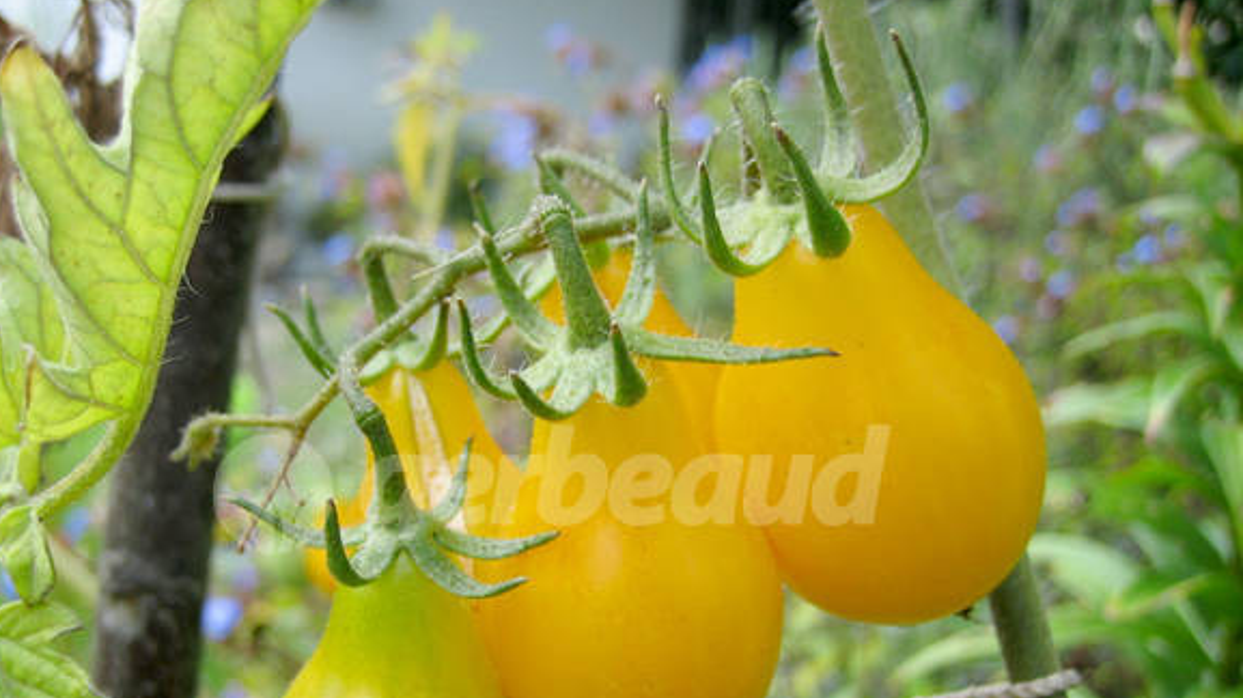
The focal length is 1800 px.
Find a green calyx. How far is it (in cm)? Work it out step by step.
Position in the image: (589, 328)
Edge pixels: (459, 315), (830, 354)
Apparent span = sqrt((830 - 459)**2 + (354 - 315)**2) = 373 px
Physical span ~ 3.7 cm
Depth = focal length * physical span / apparent span = 1800 * 3.7 / 373 = 17.9 cm
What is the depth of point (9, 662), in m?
0.175
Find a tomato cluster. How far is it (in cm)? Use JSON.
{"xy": [649, 569], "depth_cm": 17.2}
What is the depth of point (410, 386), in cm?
19.9
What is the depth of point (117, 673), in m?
0.240
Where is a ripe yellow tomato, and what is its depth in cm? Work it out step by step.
Position in the image: (884, 431)
Edge pixels: (802, 246), (948, 612)
Apparent span = sqrt((948 - 802)**2 + (612 - 246)**2) = 394 px
Physical span ~ 3.9 cm
Depth = focal length * physical span / apparent span = 1800 * 3.9 / 394 = 17.8 cm
